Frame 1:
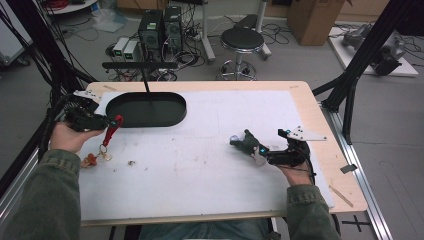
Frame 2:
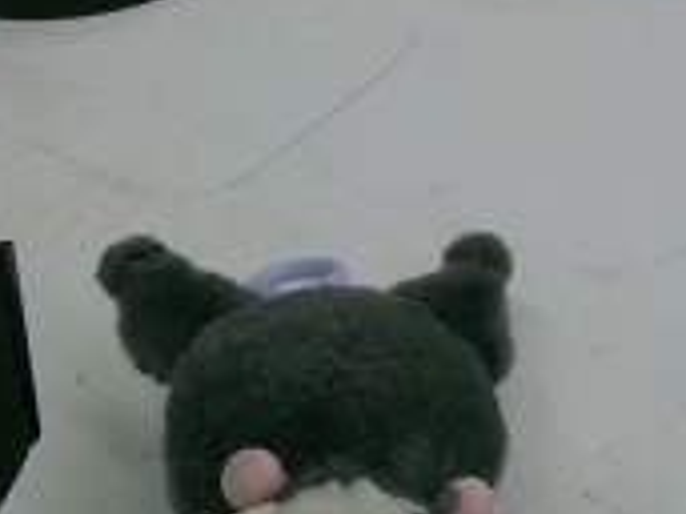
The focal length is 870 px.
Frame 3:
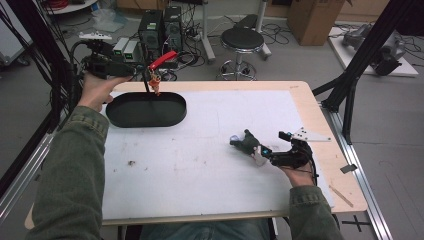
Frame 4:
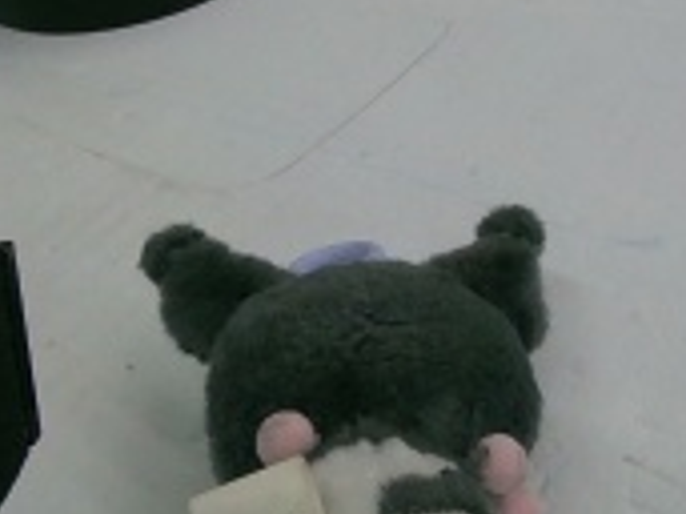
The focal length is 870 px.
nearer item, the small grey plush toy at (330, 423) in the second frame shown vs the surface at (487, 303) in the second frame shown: The small grey plush toy at (330, 423) in the second frame shown.
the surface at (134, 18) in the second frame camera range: 37 centimetres.
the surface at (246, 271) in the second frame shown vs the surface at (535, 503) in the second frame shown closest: The surface at (535, 503) in the second frame shown.
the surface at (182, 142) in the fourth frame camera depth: 31 centimetres.
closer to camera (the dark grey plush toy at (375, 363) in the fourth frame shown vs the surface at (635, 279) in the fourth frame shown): The dark grey plush toy at (375, 363) in the fourth frame shown.
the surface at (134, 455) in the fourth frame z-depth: 20 centimetres.
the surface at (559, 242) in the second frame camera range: 25 centimetres.
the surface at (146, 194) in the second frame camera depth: 27 centimetres.
